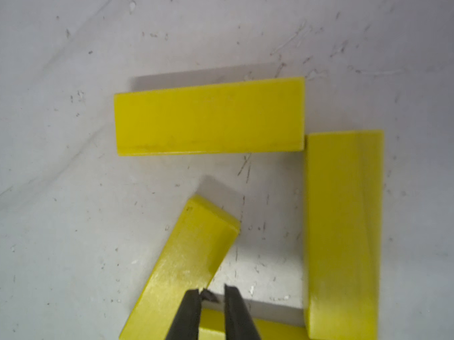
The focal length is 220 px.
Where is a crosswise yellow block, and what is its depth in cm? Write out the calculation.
Position in the image: (209, 116)
Opposite edges: (114, 120), (304, 114)
Span in the image = sqrt((304 - 114)^2 + (120 - 114)^2) = 190 px
Physical span ≈ 8.9 cm
Distance = focal length * physical span / span in the image = 220 * 8.9 / 190 = 10.3 cm
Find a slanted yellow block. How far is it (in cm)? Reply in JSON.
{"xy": [188, 265], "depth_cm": 11.5}
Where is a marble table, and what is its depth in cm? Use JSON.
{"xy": [33, 203], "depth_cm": 14.7}
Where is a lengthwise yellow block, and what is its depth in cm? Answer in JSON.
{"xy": [344, 237], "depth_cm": 9.6}
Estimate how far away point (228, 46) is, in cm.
11.1
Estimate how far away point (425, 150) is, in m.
0.10
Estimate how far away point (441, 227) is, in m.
0.10
